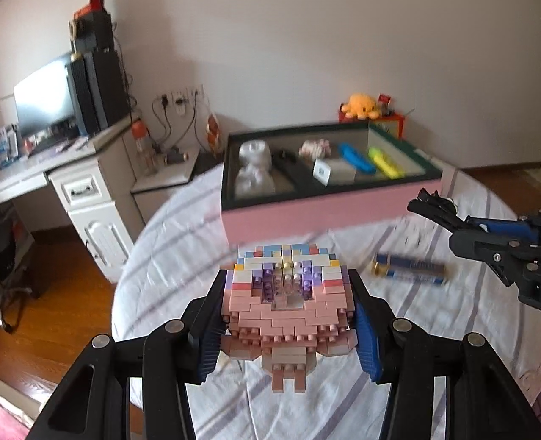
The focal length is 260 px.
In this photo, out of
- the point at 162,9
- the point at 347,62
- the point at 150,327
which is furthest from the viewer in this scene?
the point at 347,62

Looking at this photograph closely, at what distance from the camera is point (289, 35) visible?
1.043 meters

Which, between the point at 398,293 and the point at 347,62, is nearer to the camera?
the point at 398,293

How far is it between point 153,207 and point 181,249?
0.930 meters

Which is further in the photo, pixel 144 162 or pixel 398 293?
pixel 144 162

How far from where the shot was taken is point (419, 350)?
6.0 cm

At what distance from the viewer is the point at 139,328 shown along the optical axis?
20.3 centimetres

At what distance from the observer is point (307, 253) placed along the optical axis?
4.14 inches

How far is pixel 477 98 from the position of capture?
1274mm

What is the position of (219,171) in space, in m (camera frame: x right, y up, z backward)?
(-0.089, 0.084, -0.444)

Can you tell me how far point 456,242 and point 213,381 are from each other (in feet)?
0.629

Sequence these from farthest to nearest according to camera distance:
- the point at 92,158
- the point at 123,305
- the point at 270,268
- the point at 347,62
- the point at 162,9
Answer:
1. the point at 347,62
2. the point at 162,9
3. the point at 92,158
4. the point at 123,305
5. the point at 270,268

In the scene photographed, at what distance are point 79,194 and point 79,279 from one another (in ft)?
2.104

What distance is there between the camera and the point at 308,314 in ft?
0.279

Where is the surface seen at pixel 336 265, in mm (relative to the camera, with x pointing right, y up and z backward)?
(26, -18, -99)

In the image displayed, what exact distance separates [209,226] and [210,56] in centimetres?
111.8

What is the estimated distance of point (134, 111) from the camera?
44.45 inches

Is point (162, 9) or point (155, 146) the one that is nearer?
point (162, 9)

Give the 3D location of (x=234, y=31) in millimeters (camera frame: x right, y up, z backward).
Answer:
(-188, 895, -1006)

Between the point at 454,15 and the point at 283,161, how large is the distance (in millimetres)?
1707

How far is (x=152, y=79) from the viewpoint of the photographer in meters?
1.082

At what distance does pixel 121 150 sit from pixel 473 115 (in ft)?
7.194

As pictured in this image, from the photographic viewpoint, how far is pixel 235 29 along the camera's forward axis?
100.2 cm
